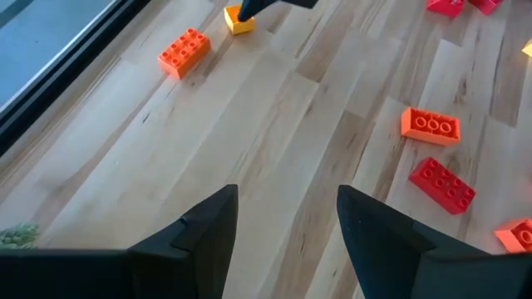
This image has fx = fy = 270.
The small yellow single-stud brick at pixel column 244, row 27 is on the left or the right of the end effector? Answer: The answer is left.
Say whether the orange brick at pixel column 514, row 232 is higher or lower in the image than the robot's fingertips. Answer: The orange brick at pixel column 514, row 232 is lower in the image.
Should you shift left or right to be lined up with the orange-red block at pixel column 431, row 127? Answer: From what I can see, right.
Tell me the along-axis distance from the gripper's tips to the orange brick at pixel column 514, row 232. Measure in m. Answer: I'd say 0.146 m.
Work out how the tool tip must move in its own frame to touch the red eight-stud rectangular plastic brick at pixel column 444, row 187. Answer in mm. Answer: It's 191 mm to the right, 87 mm down and 177 mm forward.
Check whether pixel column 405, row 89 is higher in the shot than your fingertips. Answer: Yes.
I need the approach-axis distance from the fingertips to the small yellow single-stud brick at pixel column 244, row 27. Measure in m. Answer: About 0.314 m along the axis.
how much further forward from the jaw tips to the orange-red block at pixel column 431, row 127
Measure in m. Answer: The orange-red block at pixel column 431, row 127 is 0.222 m ahead.
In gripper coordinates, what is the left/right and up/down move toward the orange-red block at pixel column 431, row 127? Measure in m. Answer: In gripper coordinates, pointing the fingers straight at the orange-red block at pixel column 431, row 127 calls for a shift of 0.189 m to the right and 0.028 m down.
